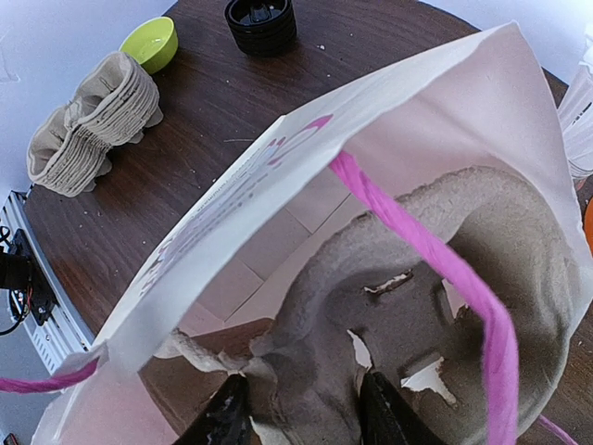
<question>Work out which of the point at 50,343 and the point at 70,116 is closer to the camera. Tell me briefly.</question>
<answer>The point at 70,116 is closer to the camera.</answer>
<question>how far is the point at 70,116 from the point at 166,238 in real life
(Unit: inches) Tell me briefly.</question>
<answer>About 8.3 inches apart.</answer>
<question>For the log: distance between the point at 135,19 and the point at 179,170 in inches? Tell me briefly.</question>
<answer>Roughly 16.4 inches.</answer>
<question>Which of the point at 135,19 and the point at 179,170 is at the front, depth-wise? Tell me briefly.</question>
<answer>The point at 179,170.</answer>
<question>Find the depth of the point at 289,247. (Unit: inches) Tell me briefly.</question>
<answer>Close to 13.3 inches.</answer>
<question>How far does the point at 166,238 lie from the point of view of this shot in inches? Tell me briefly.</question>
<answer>The camera is 14.6 inches from the point at 166,238.</answer>
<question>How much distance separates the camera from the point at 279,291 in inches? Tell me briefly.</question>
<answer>It's about 13.0 inches away.</answer>
